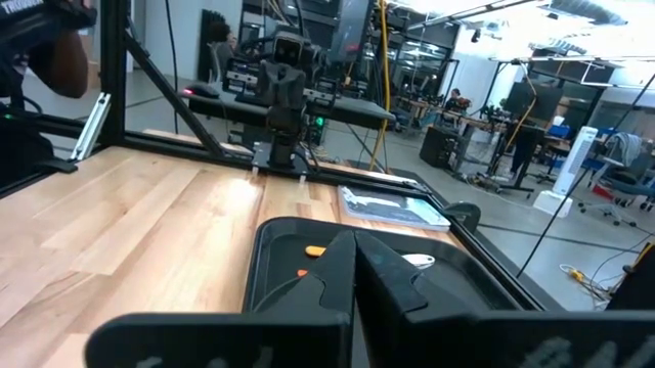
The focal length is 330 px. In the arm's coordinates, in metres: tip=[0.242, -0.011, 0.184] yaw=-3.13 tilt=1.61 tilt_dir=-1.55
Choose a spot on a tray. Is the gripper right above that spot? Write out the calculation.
Tray: at (285, 234)
Spot straight below the gripper: below the picture
Gap right in the picture ~ -0.031 m
Gap up in the picture ~ 0.382 m
Picture right, in the arm's axes = (cos(yaw), sin(yaw)) = (cos(-3.13), sin(-3.13)) = (-1.000, -0.012)
Picture up, in the arm's axes = (-sin(yaw), cos(yaw)) = (0.012, -1.000)
Move = gap right * picture right + gap up * picture up = -0.031 * (-1.000, -0.012) + 0.382 * (0.012, -1.000) = (0.036, -0.382) m
Target = tip + move = (0.242, -0.011) + (0.036, -0.382) = (0.278, -0.393) m
Distance to move = sqrt(0.036**2 + (-0.382)**2) = 0.384 m
Lined up (within 0.02 m)? 0.384 >= 0.02, so no
